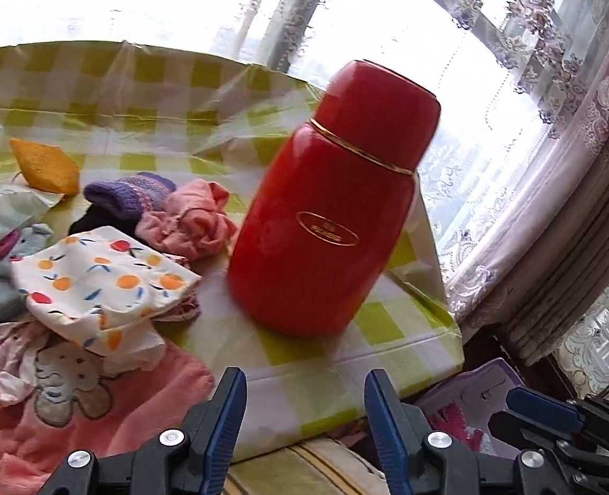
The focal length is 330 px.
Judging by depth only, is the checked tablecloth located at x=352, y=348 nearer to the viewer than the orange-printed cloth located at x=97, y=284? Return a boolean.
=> False
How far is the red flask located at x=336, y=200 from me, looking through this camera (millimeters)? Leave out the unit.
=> 222
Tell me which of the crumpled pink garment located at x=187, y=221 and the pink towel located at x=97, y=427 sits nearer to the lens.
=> pink towel
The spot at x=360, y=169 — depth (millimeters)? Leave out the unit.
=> 217
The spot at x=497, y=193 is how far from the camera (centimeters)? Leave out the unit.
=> 109.6
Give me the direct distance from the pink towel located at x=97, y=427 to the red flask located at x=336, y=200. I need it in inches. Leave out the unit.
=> 8.5
